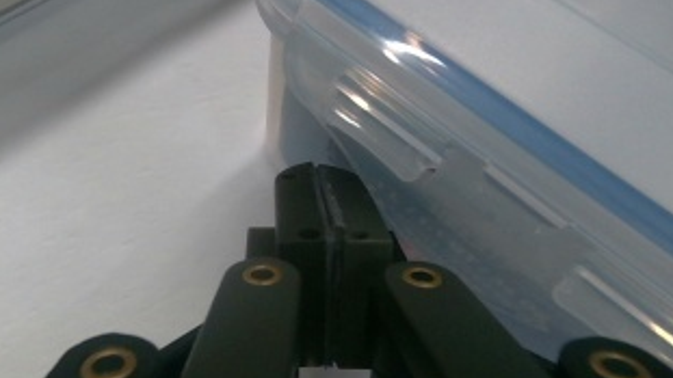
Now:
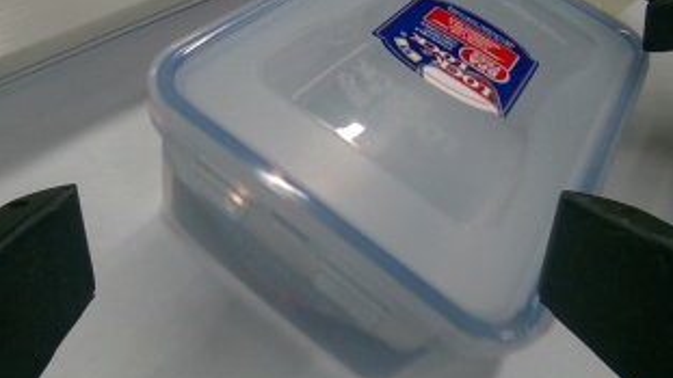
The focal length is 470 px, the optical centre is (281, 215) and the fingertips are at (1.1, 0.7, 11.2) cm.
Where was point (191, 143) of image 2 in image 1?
[334, 46]
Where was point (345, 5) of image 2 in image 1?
out of view
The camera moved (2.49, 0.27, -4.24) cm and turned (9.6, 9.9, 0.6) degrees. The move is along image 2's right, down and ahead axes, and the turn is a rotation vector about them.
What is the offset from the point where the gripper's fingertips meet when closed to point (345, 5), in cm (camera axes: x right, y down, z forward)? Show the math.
In image 1: out of view, so can't triangulate
Depth by eye ≈ 16.2 cm
Right of the camera = (x - centre x) * depth / focal length = (345 - 281) * 16.2 / 470 = 2.2 cm
Down from the camera = (y - centre y) * depth / focal length = (5 - 215) * 16.2 / 470 = -7.2 cm
From the fingertips = (right, down, depth) - fingertips = (2.2, -7.2, 16.2) - (1.1, 0.7, 11.2) = (1.1, -7.9, 5.0) cm
Between the fingers? no
